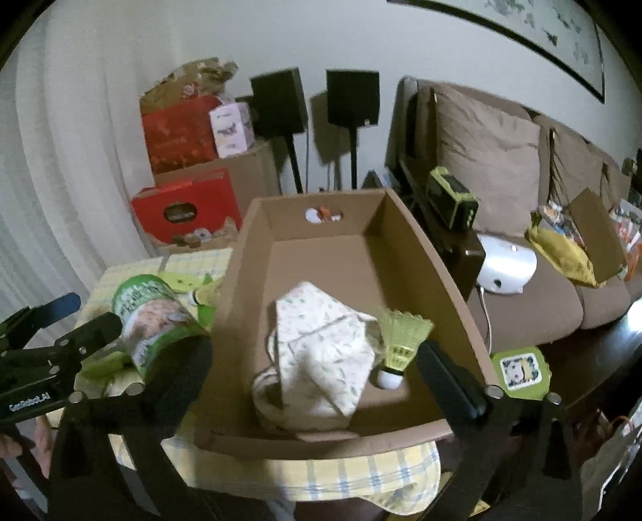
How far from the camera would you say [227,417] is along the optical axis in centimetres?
16.9

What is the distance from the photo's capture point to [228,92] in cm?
79.7

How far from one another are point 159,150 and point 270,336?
2.271 feet

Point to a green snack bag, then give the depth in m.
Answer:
[157, 321], 0.207 m

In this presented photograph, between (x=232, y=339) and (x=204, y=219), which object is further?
(x=204, y=219)

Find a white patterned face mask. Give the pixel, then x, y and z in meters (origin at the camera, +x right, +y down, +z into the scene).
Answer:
[321,353], at (0.007, 0.092, 0.249)

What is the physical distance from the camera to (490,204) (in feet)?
2.218

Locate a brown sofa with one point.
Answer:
[522, 200]

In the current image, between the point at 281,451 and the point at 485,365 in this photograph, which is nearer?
the point at 281,451

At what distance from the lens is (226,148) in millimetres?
658

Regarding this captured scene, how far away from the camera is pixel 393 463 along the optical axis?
0.567 feet

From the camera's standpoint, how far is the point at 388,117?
88.9cm

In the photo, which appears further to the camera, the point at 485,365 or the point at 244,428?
the point at 244,428

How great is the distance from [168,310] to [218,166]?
552 millimetres

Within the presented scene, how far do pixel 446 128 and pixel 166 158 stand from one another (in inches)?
36.04

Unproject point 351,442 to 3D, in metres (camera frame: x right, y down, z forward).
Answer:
(0.024, 0.115, 0.130)

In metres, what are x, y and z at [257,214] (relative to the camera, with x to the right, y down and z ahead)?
(-0.087, -0.078, 0.363)

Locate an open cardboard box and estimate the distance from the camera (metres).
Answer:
(417, 257), 0.288 metres

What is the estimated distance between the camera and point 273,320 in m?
0.318

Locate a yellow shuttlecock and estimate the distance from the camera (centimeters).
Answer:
[399, 341], 23.3 centimeters

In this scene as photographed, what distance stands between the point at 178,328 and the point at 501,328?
649 millimetres

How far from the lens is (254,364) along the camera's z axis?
0.864ft

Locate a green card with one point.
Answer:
[522, 371]
